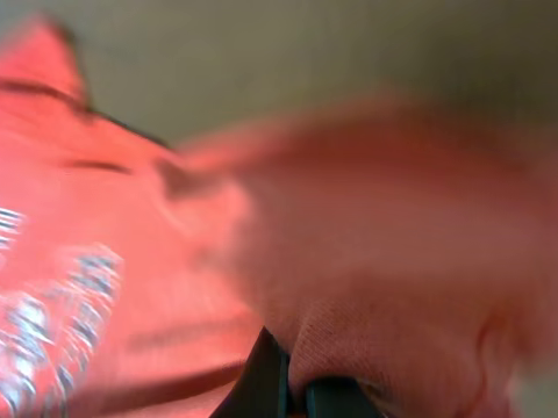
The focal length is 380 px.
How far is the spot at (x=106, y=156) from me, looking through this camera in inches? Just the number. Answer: 13.4
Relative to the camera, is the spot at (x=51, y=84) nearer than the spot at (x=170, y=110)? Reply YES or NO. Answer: NO
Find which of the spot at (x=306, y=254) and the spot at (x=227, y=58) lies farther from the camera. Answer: spot at (x=227, y=58)
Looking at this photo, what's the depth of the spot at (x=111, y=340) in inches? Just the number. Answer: 12.2
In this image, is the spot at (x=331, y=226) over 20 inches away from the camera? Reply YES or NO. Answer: NO
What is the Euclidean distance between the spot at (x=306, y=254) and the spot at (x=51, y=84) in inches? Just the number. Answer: 12.5
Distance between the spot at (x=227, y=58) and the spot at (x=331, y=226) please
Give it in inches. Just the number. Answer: 6.4
